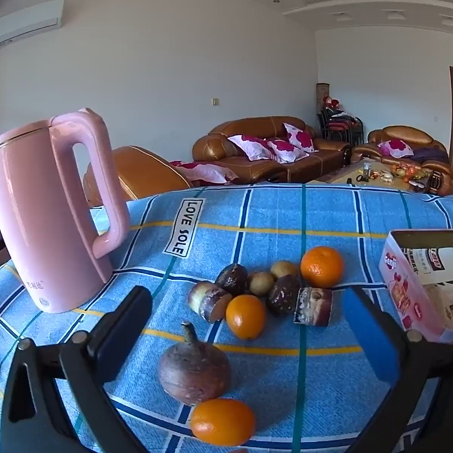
Question: Give your best guess for how wide the small orange fruit at (245, 311) is.
Options: 0.034 m | 0.019 m | 0.061 m
Answer: 0.034 m

Question: Q: distance between the pink kettle at (58, 252) and the small orange fruit at (245, 311)?
Options: 0.586 m | 0.352 m | 0.211 m | 0.127 m
Answer: 0.211 m

